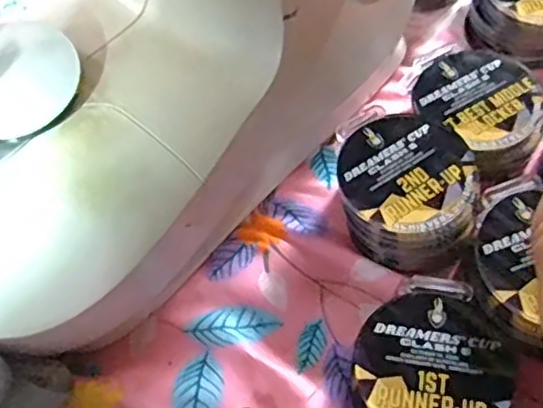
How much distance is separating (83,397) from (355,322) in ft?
0.49

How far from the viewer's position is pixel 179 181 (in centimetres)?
32.5

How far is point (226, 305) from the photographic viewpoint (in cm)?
36.6

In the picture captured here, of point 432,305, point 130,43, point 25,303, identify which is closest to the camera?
point 25,303

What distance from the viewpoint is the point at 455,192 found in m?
0.34

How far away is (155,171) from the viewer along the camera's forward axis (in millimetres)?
325

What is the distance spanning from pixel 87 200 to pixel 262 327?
0.394 ft

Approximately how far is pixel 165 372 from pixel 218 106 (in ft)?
0.48

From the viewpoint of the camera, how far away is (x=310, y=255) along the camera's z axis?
37.7 cm

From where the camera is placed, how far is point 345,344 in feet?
1.15

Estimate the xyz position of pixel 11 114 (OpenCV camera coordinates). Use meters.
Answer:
(-0.137, -0.047, 0.335)

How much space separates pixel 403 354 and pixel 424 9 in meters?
0.27

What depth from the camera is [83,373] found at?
13.23 inches

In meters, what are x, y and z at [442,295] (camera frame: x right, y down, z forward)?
(0.088, 0.047, 0.330)

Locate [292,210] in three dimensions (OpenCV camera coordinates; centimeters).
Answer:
(1.3, 0.4, 39.4)

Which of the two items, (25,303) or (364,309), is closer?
(25,303)

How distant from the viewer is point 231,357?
346 mm

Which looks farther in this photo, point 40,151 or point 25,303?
point 40,151

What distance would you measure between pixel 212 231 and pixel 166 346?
0.238 ft

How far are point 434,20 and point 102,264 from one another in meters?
0.31

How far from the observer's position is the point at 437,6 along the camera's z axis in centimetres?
47.7

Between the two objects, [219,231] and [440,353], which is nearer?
[440,353]

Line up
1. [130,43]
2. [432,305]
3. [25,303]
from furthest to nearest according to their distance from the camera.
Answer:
[130,43] → [432,305] → [25,303]
